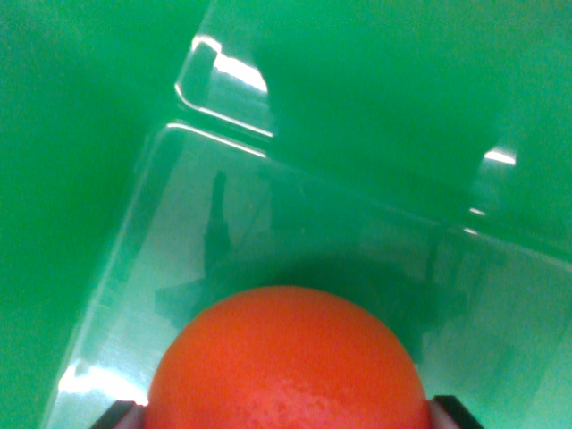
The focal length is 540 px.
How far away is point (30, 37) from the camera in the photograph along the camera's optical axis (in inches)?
4.61

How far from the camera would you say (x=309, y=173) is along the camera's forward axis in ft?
0.574

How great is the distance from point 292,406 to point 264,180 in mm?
77

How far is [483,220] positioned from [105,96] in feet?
0.388

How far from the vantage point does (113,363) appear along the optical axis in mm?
181

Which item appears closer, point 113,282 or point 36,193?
point 36,193

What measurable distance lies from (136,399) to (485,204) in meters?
0.129

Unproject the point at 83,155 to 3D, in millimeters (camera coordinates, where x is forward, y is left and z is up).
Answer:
(151, 57, 18)

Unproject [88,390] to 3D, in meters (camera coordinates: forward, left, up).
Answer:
(0.182, 0.066, -0.056)

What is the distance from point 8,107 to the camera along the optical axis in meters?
0.118

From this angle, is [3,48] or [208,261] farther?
[208,261]

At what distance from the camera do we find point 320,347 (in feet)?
0.421

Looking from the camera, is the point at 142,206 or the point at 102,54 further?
the point at 142,206

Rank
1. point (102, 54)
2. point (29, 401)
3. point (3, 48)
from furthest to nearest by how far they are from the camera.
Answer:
1. point (29, 401)
2. point (102, 54)
3. point (3, 48)

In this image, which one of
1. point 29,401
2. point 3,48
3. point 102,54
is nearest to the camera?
point 3,48

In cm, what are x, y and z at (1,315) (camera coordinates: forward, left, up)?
(14.3, 7.5, -2.5)

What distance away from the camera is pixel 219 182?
176mm

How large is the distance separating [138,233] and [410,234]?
0.088m

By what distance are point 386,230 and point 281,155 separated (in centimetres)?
4.1

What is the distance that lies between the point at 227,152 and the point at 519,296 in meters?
0.104

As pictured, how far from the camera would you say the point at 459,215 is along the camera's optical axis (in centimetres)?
17.3

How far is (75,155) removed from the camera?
14.8 cm

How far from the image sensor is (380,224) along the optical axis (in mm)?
175
